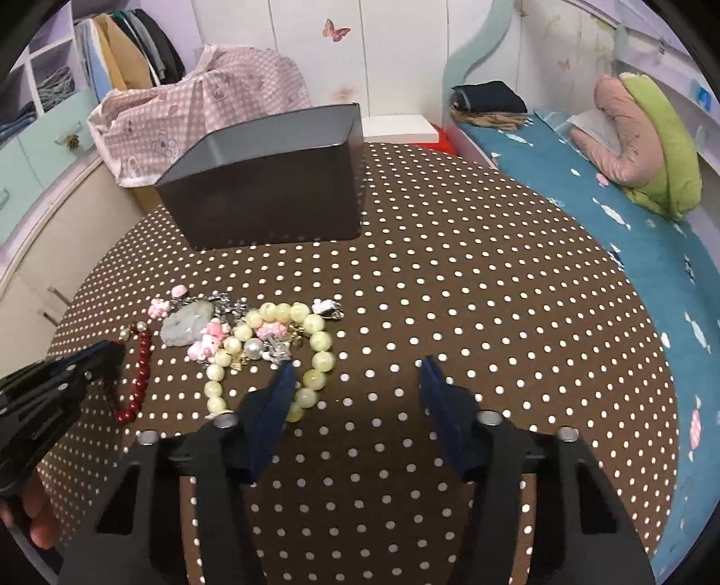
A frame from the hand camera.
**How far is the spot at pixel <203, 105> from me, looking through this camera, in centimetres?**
~48.8 cm

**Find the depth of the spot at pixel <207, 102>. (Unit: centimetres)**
~48.5 cm

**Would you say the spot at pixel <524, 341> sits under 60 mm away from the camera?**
nope

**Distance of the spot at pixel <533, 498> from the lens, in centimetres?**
~8.1 cm

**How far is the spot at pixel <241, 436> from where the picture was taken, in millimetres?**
~71 mm

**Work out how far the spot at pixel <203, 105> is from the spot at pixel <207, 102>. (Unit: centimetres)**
~1.3 cm

